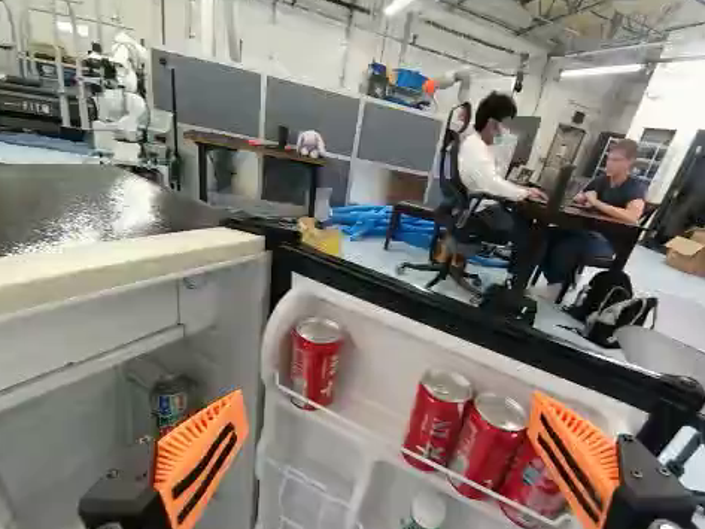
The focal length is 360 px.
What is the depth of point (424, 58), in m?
6.501
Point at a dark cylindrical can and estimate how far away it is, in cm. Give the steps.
Location: (444, 391)
Opposite edges: (423, 455), (450, 373)
Span in pixels = √((450 - 423)² + (455 - 373)²) = 86 px
Physical span ≈ 9.2 cm
Distance from the camera = focal length × physical span / span in pixels = 360 × 9.2 / 86 = 38.5 cm
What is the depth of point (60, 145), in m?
3.998
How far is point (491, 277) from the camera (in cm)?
311.4
